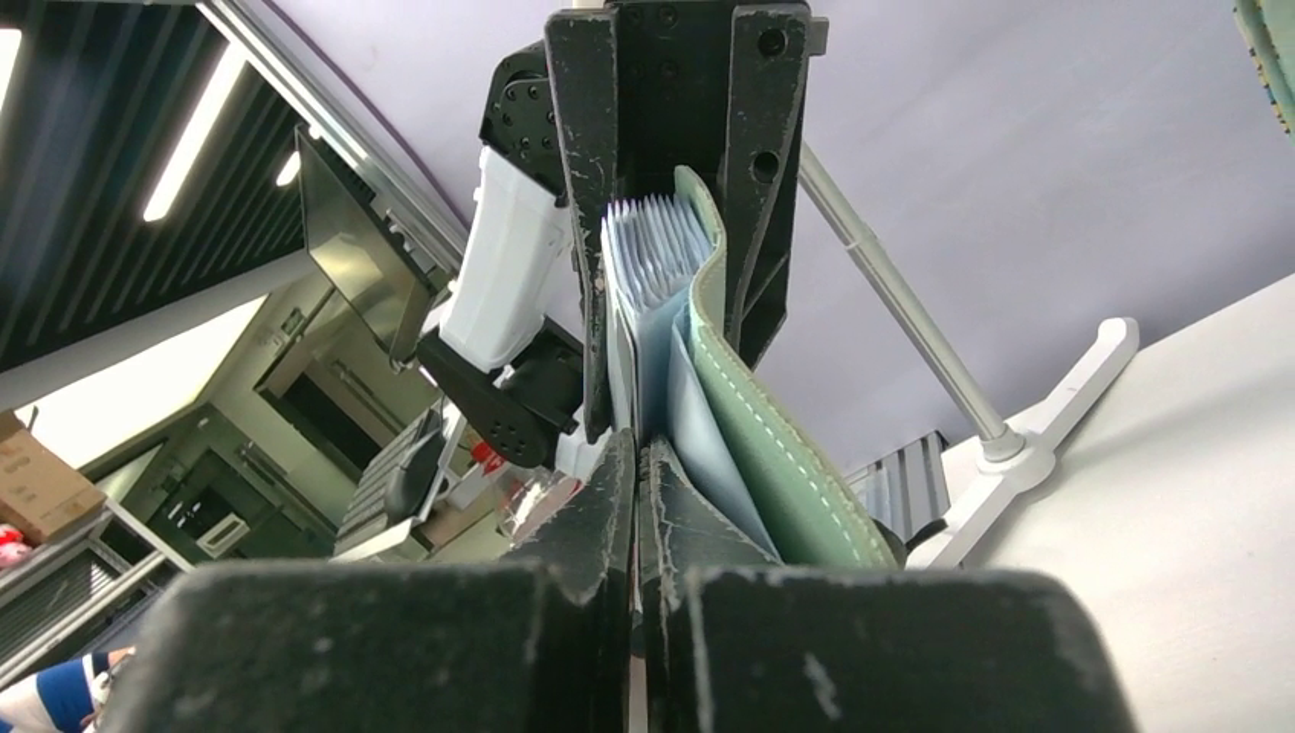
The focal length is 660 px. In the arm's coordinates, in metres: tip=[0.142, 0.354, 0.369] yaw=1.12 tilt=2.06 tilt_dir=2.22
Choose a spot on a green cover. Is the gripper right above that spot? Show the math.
Green cover: at (820, 526)
Spot straight below the gripper: below the image
Error right in the image ≈ 0.025 m
Error up in the image ≈ -0.047 m, after correcting for the viewing angle (in raw pixels, the point is above the landing spot)
Image right, in the arm's axes = (cos(yaw), sin(yaw)) = (cos(1.12), sin(1.12)) = (0.436, 0.900)
Image up, in the arm's axes = (-sin(yaw), cos(yaw)) = (-0.900, 0.436)
Move = error right * image right + error up * image up = 0.025 * (0.436, 0.900) + (-0.047) * (-0.900, 0.436) = (0.053, 0.002) m
New position = tip + move = (0.142, 0.354) + (0.053, 0.002) = (0.195, 0.356) m
Distance to move = sqrt(0.053^2 + 0.002^2) = 0.053 m
Lined up (within 0.02 m)? 0.053 >= 0.02, so no
